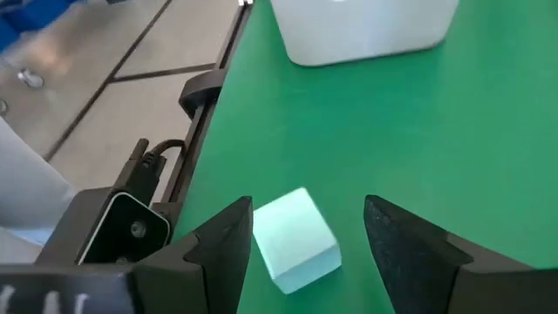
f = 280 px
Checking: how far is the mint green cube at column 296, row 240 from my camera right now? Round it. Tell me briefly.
Estimated at 11cm.
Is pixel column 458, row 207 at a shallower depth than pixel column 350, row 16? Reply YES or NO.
YES
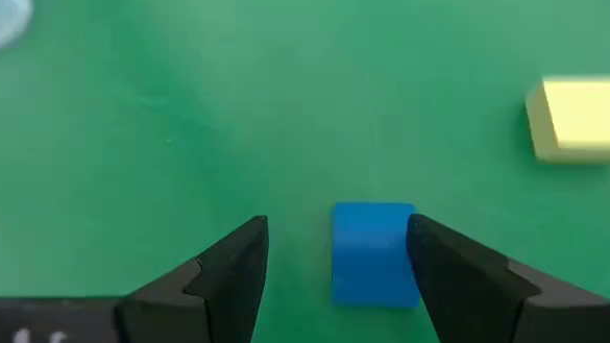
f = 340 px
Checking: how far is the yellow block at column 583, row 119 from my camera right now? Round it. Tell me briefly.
Estimated at 13cm.
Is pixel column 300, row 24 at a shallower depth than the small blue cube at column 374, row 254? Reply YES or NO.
NO
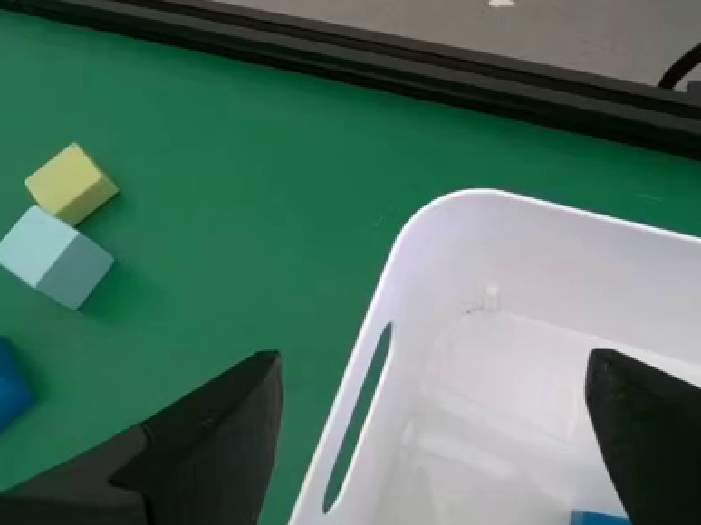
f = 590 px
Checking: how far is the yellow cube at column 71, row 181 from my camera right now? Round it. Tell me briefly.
Estimated at 28cm.
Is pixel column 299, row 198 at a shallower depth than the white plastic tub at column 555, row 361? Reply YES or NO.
NO
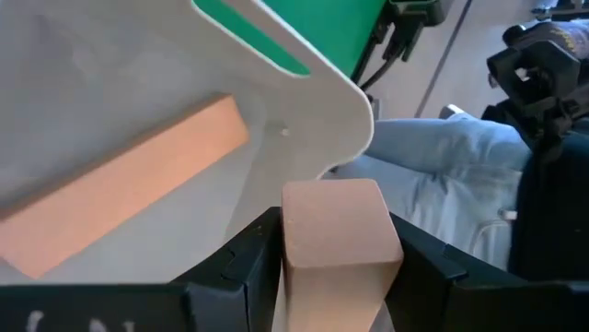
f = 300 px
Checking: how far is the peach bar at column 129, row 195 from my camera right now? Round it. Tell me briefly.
Estimated at 14cm.
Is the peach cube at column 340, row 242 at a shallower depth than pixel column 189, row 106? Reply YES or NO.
YES
